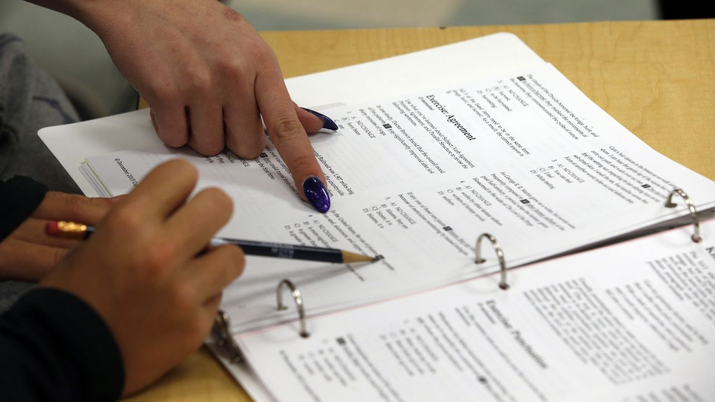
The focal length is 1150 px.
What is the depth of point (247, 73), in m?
0.664
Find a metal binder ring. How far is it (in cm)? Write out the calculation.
Pixel: (497, 254)
Endpoints: (480, 234), (508, 287)
Span in the image = sqrt((508 - 480)**2 + (287 - 234)**2) = 60 px
Real span ~ 3.0 cm
Distance = focal length * real span / span in the image = 1150 * 3.0 / 60 = 57.5 cm
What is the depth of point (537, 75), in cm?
74.0
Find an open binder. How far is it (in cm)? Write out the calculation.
Pixel: (301, 313)
Endpoints: (211, 331), (694, 206)
Span in the image = sqrt((694 - 211)**2 + (331 - 206)**2) = 499 px
Real span ~ 23.6 cm
Distance = focal length * real span / span in the image = 1150 * 23.6 / 499 = 54.4 cm
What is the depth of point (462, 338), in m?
0.536
